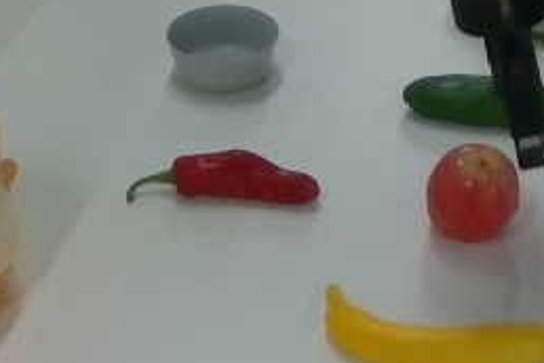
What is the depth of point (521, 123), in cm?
99.0
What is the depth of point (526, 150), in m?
1.01
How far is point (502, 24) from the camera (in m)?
0.98
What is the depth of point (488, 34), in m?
0.99
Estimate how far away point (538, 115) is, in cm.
97.5
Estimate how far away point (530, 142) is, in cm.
101.1
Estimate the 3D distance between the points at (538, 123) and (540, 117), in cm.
0.5
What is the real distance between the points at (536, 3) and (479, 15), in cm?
4.2
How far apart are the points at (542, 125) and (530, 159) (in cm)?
4.7
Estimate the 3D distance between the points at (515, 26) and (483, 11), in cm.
2.6
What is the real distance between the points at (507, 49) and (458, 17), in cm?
4.5
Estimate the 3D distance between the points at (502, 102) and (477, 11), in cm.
7.8
